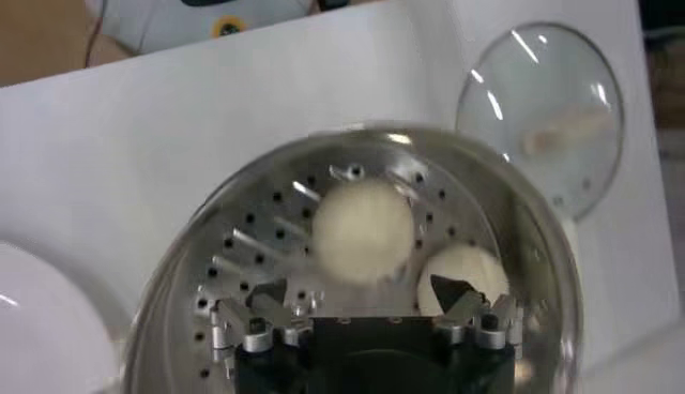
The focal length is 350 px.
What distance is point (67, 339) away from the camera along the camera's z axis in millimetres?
344

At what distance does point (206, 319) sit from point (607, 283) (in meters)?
0.598

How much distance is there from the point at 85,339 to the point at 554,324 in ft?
1.391

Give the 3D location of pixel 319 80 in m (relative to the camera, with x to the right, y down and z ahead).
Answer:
(-0.030, -0.141, 0.406)

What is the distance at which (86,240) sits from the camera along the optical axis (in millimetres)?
354

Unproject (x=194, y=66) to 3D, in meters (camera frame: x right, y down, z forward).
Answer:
(-0.159, -0.144, 0.369)

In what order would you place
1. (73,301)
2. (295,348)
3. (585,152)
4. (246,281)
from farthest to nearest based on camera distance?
1. (585,152)
2. (73,301)
3. (246,281)
4. (295,348)

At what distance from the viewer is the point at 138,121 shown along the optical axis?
359 millimetres

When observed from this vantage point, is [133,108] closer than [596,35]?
Yes

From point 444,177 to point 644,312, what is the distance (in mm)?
546

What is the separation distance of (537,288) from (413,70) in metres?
0.291

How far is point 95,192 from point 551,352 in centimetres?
43.8

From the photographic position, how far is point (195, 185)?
14.89 inches

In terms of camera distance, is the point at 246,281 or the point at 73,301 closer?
the point at 246,281

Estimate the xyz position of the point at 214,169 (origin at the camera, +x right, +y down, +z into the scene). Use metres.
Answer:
(-0.142, -0.037, 0.382)

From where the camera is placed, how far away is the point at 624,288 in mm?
563

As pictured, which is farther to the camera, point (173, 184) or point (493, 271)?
point (173, 184)

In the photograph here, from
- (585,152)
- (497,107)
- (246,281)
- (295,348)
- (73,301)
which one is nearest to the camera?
(295,348)

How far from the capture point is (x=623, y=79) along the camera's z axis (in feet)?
1.728

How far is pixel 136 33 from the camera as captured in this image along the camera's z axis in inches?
32.17

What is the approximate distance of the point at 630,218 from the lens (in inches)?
21.83

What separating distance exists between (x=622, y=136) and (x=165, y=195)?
644mm

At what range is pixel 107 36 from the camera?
82.3cm
